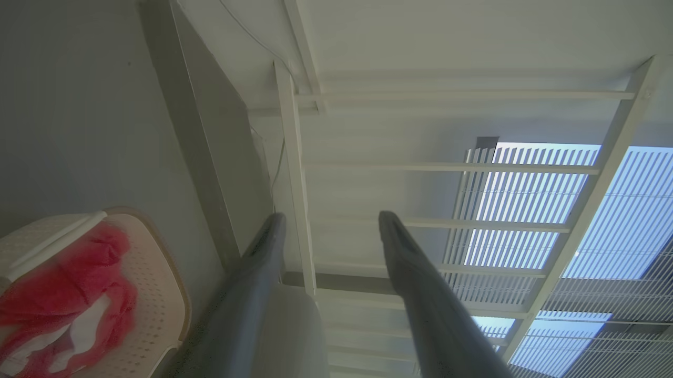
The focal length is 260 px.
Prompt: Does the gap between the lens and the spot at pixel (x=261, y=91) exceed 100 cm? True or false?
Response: False.

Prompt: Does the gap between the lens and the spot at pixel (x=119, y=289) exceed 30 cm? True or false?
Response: True.

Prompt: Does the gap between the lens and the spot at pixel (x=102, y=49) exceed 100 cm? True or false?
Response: False.

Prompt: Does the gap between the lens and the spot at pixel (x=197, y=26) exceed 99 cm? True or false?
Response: False.

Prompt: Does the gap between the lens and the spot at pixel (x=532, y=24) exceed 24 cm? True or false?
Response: True.

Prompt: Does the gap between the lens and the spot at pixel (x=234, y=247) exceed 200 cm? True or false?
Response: False.

